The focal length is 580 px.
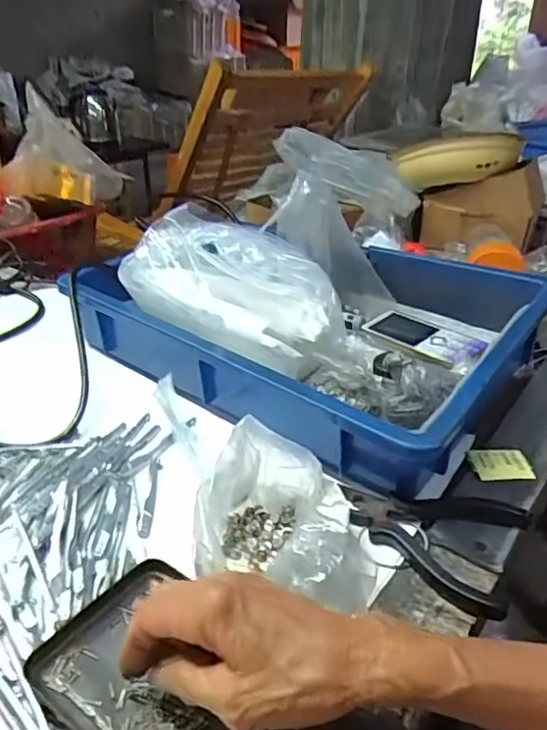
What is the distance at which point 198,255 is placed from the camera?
1.751 feet

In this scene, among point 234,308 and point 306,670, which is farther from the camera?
point 234,308

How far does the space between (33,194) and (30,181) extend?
0.080 ft

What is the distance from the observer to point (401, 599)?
1.192 feet

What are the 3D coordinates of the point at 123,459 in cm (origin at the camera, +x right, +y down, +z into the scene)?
(-12.2, 7.7, 47.2)

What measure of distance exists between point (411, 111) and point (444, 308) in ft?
4.993

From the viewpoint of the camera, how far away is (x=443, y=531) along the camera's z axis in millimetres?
404

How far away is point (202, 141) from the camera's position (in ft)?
5.230

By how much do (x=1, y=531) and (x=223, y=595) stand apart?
0.215 meters

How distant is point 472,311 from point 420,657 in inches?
16.87

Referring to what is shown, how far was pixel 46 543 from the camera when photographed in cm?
38.9

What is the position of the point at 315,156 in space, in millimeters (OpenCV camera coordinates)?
(74, -368, 1027)

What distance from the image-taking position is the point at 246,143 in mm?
1620

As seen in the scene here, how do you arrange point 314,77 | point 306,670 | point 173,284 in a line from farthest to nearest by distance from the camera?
point 314,77 → point 173,284 → point 306,670

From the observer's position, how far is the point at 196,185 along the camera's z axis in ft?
5.692

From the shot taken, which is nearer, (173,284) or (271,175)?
(173,284)

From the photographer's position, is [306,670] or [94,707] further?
[94,707]

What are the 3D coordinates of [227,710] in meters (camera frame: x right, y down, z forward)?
(-0.019, 0.144, 0.242)

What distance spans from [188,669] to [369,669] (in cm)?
8.3

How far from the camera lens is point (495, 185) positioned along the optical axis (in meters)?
0.887

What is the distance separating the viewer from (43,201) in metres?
1.089

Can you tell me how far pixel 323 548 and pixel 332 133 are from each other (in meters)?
1.943

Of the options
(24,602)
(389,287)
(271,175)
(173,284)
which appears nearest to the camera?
(24,602)
